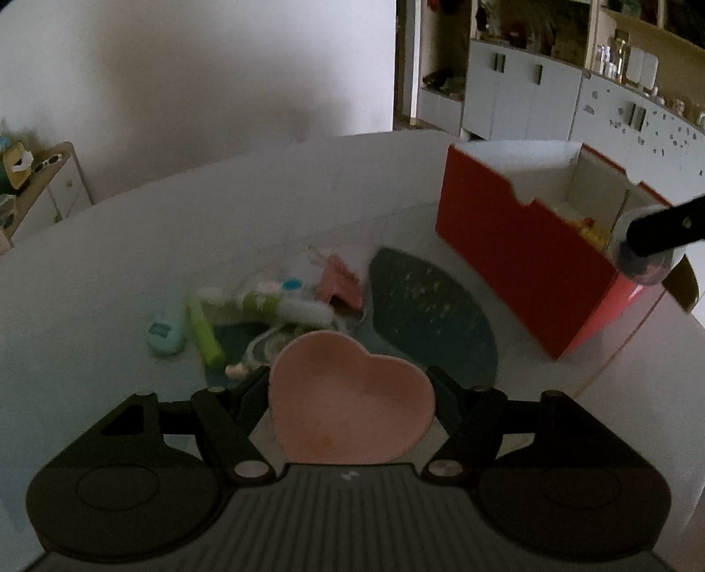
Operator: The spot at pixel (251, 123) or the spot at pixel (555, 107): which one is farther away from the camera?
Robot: The spot at pixel (555, 107).
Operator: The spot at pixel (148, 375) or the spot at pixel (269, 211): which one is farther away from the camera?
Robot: The spot at pixel (269, 211).
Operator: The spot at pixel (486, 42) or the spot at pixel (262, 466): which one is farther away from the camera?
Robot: The spot at pixel (486, 42).
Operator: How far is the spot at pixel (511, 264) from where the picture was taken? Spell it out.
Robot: Two hundred sixty-nine millimetres.
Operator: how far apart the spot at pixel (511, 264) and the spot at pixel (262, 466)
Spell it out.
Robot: Two hundred seventy-two millimetres.
